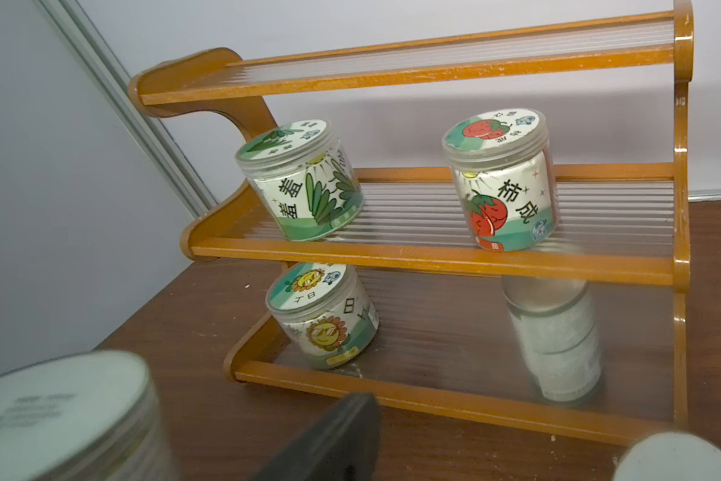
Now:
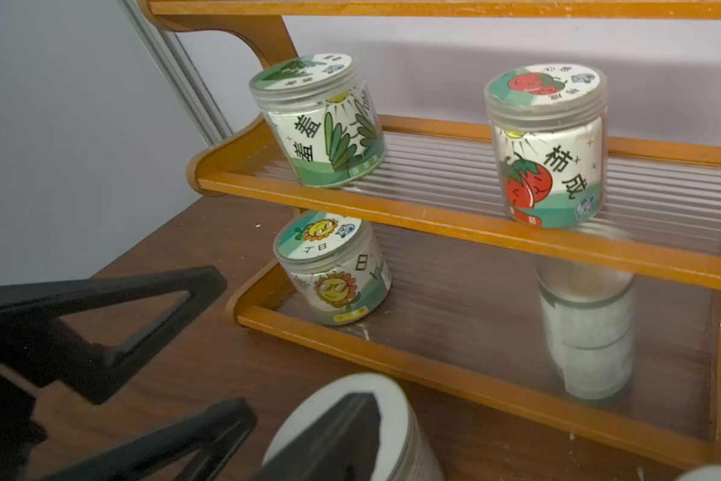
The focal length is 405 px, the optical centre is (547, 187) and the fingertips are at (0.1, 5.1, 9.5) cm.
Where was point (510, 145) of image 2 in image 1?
[468, 184]
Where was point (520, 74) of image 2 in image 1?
[473, 122]
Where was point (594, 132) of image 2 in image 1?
[539, 165]
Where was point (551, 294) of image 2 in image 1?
[517, 308]
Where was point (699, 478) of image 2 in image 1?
[649, 444]
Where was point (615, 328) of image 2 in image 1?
[576, 331]
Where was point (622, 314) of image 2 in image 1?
[581, 318]
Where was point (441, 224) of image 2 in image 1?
[416, 260]
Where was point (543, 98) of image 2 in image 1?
[491, 142]
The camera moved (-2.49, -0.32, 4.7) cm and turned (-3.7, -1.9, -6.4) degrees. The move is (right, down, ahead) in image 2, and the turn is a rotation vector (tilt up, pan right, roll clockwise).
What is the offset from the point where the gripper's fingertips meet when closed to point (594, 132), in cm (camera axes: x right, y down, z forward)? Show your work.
Match in image 1: (539, 165)
Lens distortion: small
With the camera's turn undone = (539, 165) rotated by (3.7, 1.9, 6.4) degrees = (556, 139)
Shift in x = 556 − 594 = -38 px
Pixels from centre = 556 − 547 = 9 px
Depth = (focal length × move right − pixels from centre × move ahead) ÷ shift = (405 × (-2.49) − 9 × 4.7) ÷ (-38) = (-1008.45 − 42.3) ÷ (-38) = -1050.75 ÷ (-38) = 27.7 cm
Right of the camera ≈ 3.2 cm
Down from the camera ≈ -3.5 cm
From the fingertips = (right, down, depth) − fingertips = (3.2, -3.5, 27.7) − (0.1, 5.1, 9.5) = (3.1, -8.6, 18.2) cm
Would closing now pinch that exact spot? no
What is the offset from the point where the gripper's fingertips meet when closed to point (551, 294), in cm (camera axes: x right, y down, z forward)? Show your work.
Match in image 1: (517, 308)
Lens distortion: small
With the camera's turn undone = (517, 308) rotated by (3.7, 1.9, 6.4) degrees = (519, 277)
Shift in x = 519 − 551 = -32 px
Pixels from centre = 519 − 547 = -28 px
Depth = (focal length × move right − pixels from centre × move ahead) ÷ shift = (405 × (-2.49) − (-28) × 4.7) ÷ (-32) = (-1008.45 − (-131.6)) ÷ (-32) = -876.85 ÷ (-32) = 27.4 cm
Right of the camera ≈ 0.3 cm
Down from the camera ≈ 6.8 cm
From the fingertips = (right, down, depth) − fingertips = (0.3, 6.8, 27.4) − (0.1, 5.1, 9.5) = (0.2, 1.7, 17.9) cm
Would closing now pinch that exact spot? no
